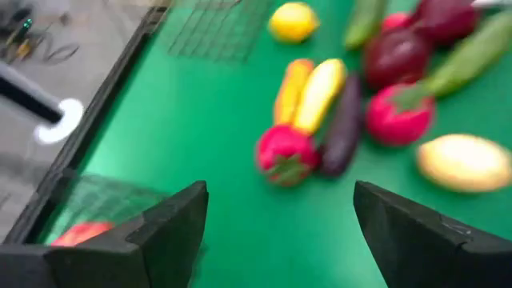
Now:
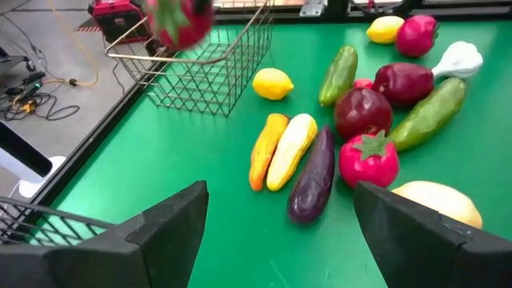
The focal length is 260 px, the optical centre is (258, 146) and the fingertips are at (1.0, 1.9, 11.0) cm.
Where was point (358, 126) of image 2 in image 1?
[391, 74]
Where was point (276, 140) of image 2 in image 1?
[301, 89]
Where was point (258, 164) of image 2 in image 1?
[282, 116]
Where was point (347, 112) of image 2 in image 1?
[379, 58]
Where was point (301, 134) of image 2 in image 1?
[328, 83]
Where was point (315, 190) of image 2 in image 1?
[342, 145]
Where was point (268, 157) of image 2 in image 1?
[293, 109]
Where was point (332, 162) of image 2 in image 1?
[361, 113]
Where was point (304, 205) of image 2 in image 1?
[330, 160]
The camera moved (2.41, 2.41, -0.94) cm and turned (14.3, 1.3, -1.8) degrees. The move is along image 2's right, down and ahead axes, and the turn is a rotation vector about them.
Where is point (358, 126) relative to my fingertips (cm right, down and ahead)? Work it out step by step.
In image 1: (391, 74)
Lens distortion: small
Corrected for the turn = (391, 74) rotated by (-14.3, -1.3, 1.8) degrees = (380, 145)
Shift in x = 380 - 358 = 22 px
Pixels from centre = 380 - 258 = 122 px
Depth = (focal length * move right - pixels from centre * move ahead) / shift = (260 * 2.41 - 122 * (-0.94)) / 22 = (626.6 - (-114.68)) / 22 = 741.28 / 22 = 33.7 cm
Right of the camera = (x - centre x) * depth / focal length = (358 - 258) * 33.7 / 260 = 13.0 cm
Down from the camera = (y - centre y) * depth / focal length = (126 - 146) * 33.7 / 260 = -2.6 cm
Offset = (right, down, depth) - fingertips = (13.0, -2.6, 33.7) - (1.0, 1.9, 11.0) = (12.0, -4.5, 22.7) cm
If I closed now, would that point be between the fingertips? no
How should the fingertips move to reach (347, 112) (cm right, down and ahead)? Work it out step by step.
In image 1: (379, 58)
Lens distortion: small
Corrected for the turn = (379, 58) rotated by (-14.3, -1.3, 1.8) degrees = (368, 130)
Shift in x = 368 - 347 = 21 px
Pixels from centre = 368 - 258 = 110 px
Depth = (focal length * move right - pixels from centre * move ahead) / shift = (260 * 2.41 - 110 * (-0.94)) / 21 = (626.6 - (-103.4)) / 21 = 730 / 21 = 34.8 cm
Right of the camera = (x - centre x) * depth / focal length = (347 - 258) * 34.8 / 260 = 11.9 cm
Down from the camera = (y - centre y) * depth / focal length = (112 - 146) * 34.8 / 260 = -4.6 cm
Offset = (right, down, depth) - fingertips = (11.9, -4.6, 34.8) - (1.0, 1.9, 11.0) = (10.9, -6.5, 23.8) cm
If I closed now, would that point be between the fingertips? no
